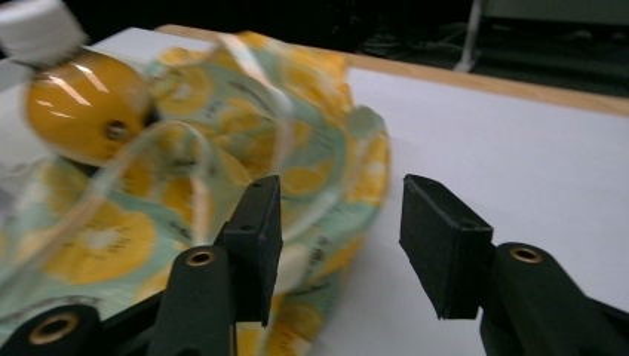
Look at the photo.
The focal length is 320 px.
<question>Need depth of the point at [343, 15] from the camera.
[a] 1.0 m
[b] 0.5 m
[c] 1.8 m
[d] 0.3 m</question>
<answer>[c] 1.8 m</answer>
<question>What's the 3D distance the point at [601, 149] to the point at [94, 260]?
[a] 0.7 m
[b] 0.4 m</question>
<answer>[b] 0.4 m</answer>
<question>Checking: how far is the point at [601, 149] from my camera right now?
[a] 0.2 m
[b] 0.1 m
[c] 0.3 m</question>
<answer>[c] 0.3 m</answer>
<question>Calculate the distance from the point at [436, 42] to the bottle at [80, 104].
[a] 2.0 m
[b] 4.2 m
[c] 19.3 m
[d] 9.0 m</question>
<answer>[a] 2.0 m</answer>
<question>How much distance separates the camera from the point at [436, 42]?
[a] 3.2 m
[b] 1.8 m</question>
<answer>[b] 1.8 m</answer>
